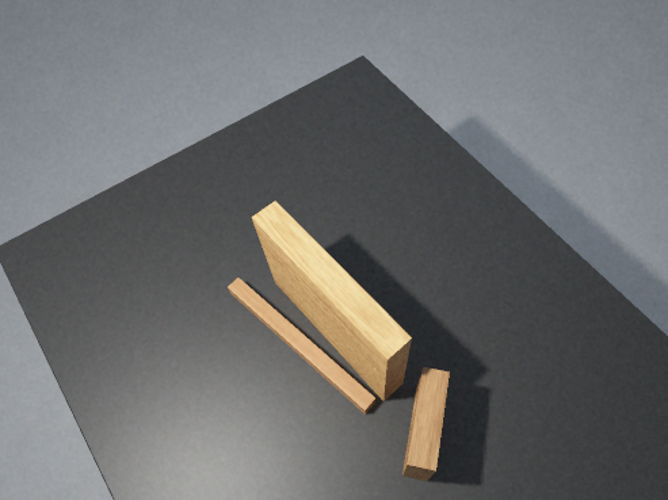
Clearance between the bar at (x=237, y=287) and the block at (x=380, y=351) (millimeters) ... 8
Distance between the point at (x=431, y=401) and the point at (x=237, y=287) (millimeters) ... 298
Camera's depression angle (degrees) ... 60
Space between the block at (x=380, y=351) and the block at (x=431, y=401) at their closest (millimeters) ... 18
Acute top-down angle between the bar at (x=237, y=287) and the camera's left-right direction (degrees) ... 43
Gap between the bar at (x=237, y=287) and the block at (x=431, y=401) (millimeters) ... 46
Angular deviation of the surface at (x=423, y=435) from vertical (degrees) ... 90
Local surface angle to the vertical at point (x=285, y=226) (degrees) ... 90
